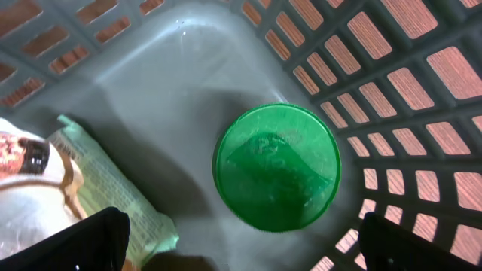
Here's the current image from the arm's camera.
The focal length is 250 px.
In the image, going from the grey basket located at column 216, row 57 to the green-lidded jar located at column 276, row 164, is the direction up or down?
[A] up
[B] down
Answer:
[B]
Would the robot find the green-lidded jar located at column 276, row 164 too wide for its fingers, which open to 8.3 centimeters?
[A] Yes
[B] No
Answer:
[B]
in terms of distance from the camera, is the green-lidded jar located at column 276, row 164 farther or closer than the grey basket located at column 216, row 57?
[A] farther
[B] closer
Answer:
[B]
